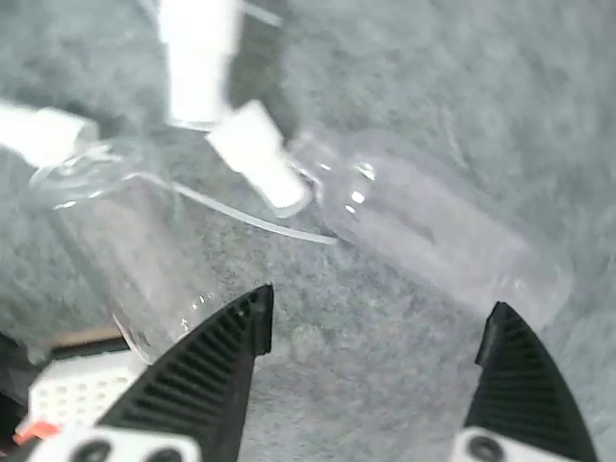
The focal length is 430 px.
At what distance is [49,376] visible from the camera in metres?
0.220

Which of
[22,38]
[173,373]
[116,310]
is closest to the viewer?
[173,373]

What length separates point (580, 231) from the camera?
0.607ft

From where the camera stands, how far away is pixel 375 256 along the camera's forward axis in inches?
7.63

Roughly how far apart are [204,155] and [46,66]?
65 mm

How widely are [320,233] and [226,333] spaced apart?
0.087 metres

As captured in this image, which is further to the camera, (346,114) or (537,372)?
(346,114)

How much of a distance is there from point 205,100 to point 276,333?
11.7cm

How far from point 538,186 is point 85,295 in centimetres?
21.0

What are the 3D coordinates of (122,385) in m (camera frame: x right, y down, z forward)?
(-0.097, 0.077, 0.218)

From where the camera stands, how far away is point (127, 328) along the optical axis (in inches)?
8.53

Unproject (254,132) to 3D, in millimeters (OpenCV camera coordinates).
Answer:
(-23, -36, 158)

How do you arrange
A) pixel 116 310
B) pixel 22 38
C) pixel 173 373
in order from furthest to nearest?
pixel 116 310 > pixel 22 38 > pixel 173 373

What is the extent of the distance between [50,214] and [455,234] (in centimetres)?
17.7

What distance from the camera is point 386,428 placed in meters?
0.241

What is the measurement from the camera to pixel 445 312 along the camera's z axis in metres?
0.205

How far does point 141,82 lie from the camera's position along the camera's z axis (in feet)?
0.540

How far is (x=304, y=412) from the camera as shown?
0.238 meters

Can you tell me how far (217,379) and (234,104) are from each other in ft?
0.355

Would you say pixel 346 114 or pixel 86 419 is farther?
pixel 86 419

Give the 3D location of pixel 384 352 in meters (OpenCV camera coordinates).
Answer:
(0.034, 0.061, 0.218)

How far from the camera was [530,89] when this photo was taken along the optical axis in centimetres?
16.1
